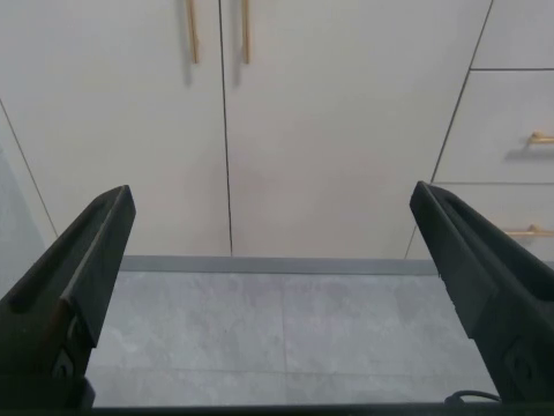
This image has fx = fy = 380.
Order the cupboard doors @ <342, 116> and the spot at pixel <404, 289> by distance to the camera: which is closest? the cupboard doors @ <342, 116>
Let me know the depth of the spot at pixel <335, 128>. approximately 71.8 cm
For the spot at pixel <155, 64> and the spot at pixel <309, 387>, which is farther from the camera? the spot at pixel <309, 387>
